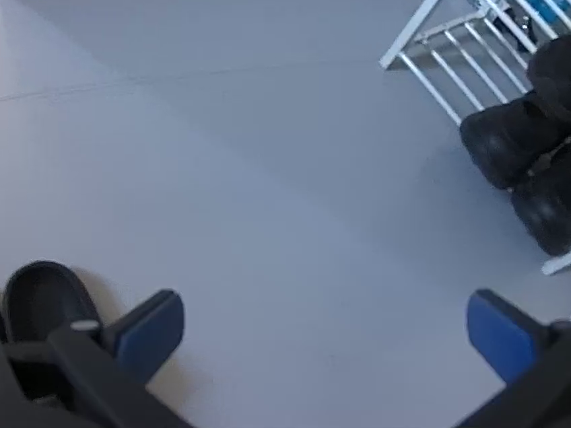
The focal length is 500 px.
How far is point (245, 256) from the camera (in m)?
0.554
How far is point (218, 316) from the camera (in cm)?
51.2
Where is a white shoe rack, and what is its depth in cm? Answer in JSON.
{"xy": [472, 58], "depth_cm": 83.9}
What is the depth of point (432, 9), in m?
0.665
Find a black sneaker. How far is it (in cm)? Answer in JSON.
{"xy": [506, 137], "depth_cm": 62.0}
